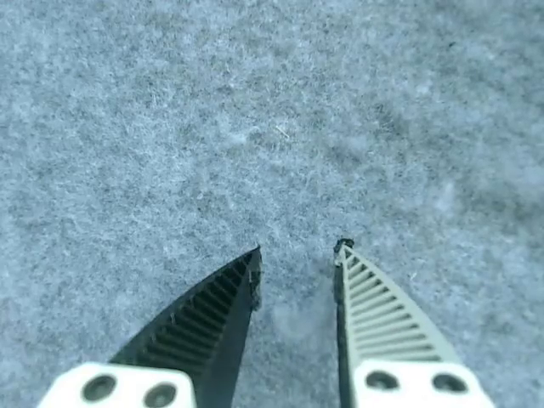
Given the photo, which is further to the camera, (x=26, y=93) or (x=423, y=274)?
(x=26, y=93)

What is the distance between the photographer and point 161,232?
0.139 metres

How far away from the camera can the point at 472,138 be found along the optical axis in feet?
0.423

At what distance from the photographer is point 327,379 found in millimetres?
130

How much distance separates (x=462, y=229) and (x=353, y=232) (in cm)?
3.6

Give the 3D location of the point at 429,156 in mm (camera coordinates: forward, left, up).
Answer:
(130, -53, 16)

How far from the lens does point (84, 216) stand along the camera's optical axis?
143mm

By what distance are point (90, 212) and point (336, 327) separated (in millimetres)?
98

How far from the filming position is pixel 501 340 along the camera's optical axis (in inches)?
4.89

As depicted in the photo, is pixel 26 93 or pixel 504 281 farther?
pixel 26 93

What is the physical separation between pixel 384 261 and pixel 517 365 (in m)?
0.053

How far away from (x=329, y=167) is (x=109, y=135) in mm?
82

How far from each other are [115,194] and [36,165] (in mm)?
34

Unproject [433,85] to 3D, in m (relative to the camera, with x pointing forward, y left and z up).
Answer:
(0.131, -0.055, 0.041)

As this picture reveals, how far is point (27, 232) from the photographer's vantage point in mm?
146

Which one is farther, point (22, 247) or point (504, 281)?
point (22, 247)

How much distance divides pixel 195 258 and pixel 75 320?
0.050m

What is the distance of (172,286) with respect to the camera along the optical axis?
13.8cm

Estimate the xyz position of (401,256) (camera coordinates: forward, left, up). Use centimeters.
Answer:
(12.9, -4.4, -1.7)

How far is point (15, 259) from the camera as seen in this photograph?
0.146 m

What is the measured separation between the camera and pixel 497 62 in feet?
0.425
